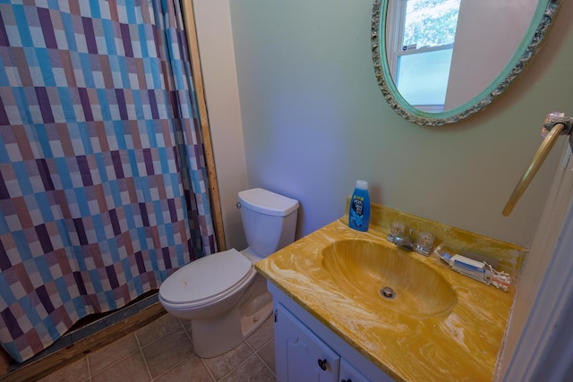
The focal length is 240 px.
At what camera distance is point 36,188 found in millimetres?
1166

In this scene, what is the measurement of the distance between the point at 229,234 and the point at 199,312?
0.68 meters

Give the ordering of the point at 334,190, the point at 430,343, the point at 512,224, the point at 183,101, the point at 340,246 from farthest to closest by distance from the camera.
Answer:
the point at 183,101 → the point at 334,190 → the point at 340,246 → the point at 512,224 → the point at 430,343

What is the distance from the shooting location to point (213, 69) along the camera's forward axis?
1.45m

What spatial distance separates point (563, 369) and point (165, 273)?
184cm

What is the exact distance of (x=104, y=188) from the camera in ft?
4.42

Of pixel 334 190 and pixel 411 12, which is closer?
pixel 411 12

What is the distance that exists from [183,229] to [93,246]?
1.56ft

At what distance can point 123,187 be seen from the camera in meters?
1.40

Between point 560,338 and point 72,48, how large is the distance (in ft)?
5.70

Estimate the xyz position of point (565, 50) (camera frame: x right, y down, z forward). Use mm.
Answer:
(670, -338, 583)

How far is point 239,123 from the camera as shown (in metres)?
1.62

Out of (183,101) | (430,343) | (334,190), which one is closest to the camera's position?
(430,343)

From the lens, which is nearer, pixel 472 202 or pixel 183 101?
pixel 472 202

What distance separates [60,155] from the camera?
119 centimetres

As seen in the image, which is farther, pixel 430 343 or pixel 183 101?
pixel 183 101

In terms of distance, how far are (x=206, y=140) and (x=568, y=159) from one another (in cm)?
150

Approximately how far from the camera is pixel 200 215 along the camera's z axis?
5.23 feet

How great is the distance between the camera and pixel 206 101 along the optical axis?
1472mm

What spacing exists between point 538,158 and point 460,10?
0.56m

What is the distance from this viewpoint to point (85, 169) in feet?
4.16

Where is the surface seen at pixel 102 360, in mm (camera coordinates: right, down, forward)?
(-1044, 960, 1376)

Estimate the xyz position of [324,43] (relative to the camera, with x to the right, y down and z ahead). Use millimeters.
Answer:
(162, -628, 1031)
